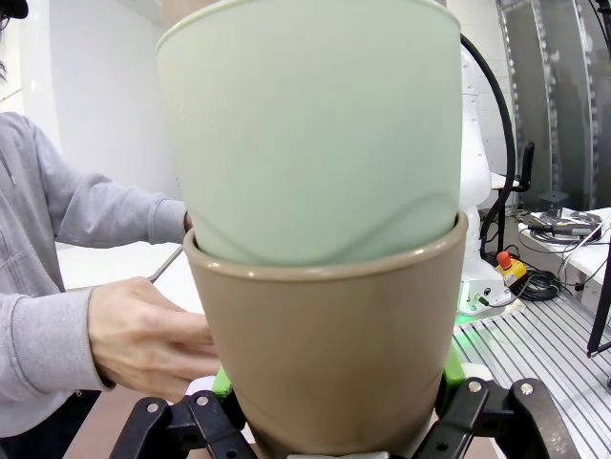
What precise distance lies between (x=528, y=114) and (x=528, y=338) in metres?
3.49

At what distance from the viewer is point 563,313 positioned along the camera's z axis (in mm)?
705

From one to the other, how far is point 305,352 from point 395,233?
32mm

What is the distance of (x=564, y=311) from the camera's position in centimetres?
71.2

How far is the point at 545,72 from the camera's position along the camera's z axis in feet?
8.51

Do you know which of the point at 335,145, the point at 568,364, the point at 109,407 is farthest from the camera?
the point at 568,364

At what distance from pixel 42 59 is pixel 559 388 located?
248.4cm

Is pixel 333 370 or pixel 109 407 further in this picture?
pixel 109 407

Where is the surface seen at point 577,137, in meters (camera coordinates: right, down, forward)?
(2.501, -0.921, 2.423)

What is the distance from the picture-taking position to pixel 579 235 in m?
0.85

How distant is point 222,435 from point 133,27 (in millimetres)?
3323

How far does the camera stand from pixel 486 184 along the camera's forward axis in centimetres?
67.6

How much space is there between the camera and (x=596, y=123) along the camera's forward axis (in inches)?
83.21

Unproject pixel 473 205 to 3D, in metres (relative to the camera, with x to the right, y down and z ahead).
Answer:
(0.365, -0.070, 0.701)

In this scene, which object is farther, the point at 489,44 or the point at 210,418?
the point at 489,44

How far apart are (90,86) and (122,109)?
46.4cm

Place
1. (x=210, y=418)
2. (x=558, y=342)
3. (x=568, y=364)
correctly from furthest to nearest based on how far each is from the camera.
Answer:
1. (x=558, y=342)
2. (x=568, y=364)
3. (x=210, y=418)

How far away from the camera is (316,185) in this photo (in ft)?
0.21

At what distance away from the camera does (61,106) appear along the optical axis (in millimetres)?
1511

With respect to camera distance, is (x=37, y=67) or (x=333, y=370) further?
(x=37, y=67)

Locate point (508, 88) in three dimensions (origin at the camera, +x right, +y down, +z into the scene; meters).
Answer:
(2.351, -1.731, 3.319)

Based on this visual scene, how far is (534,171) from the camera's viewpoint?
10.671 ft

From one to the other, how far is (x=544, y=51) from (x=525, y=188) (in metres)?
1.81
